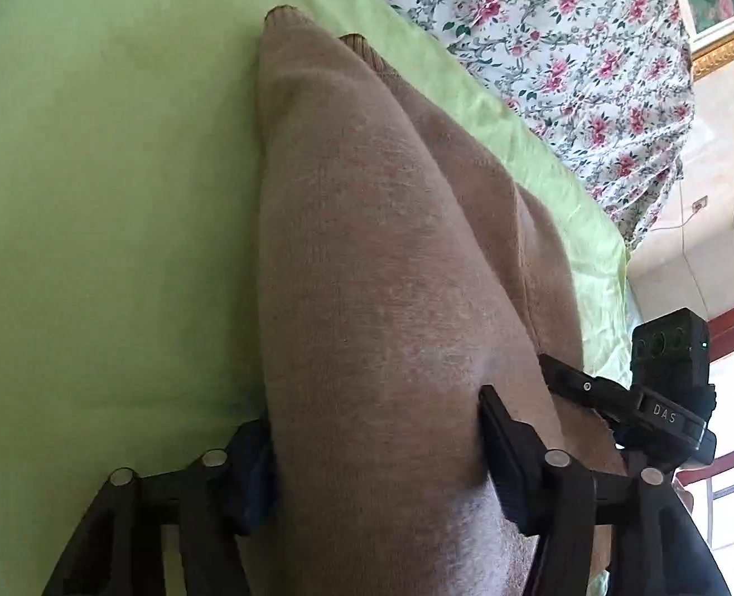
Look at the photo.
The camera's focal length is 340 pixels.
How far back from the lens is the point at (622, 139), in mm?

About 423 mm.

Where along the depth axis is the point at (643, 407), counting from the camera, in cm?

About 14.2 cm.

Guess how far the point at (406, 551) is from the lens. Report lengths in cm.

About 6.9 cm.

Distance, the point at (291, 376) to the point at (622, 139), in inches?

About 24.9 in.

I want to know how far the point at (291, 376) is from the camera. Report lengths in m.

About 0.089 m.

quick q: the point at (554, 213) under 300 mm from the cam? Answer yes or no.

No.

